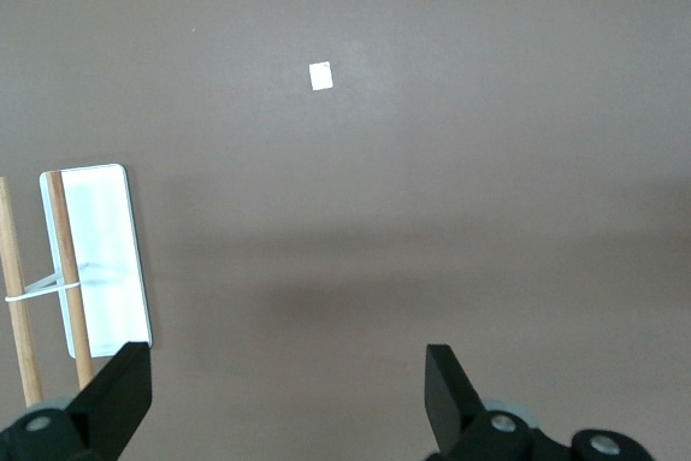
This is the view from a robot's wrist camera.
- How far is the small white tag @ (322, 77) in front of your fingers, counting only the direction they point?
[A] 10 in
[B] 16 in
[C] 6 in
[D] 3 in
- B
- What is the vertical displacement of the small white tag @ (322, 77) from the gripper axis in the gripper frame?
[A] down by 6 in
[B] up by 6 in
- B
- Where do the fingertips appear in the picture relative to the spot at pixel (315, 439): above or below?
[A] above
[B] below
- A
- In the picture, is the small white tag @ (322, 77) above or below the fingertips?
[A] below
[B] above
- B
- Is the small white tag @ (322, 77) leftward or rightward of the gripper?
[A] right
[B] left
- A
